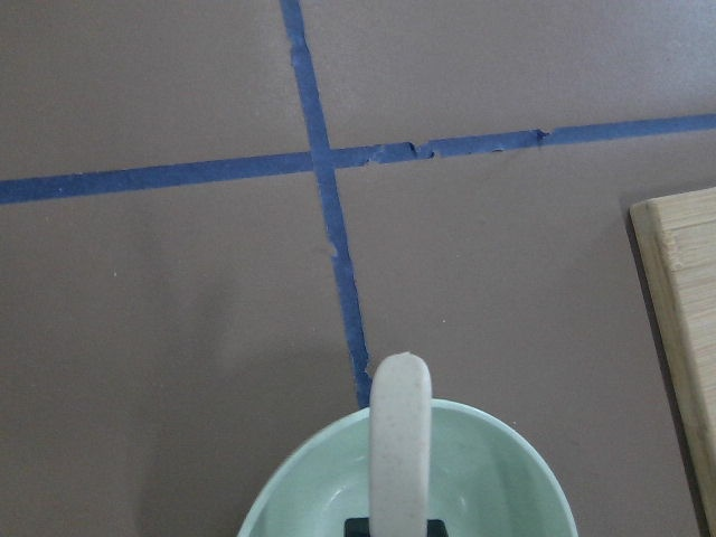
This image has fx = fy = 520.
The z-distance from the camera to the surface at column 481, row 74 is 29 cm.
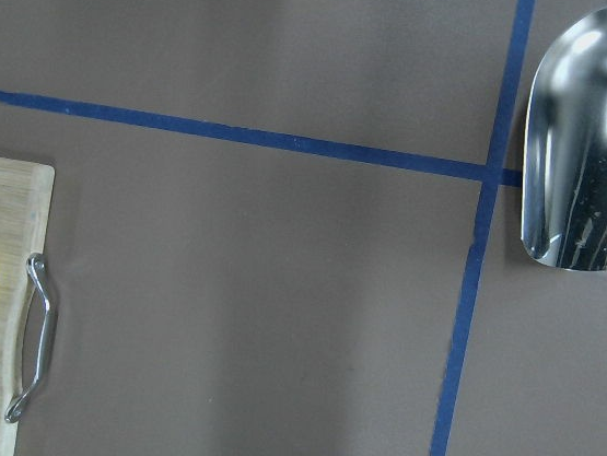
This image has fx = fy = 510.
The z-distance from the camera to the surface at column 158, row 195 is 35 cm.
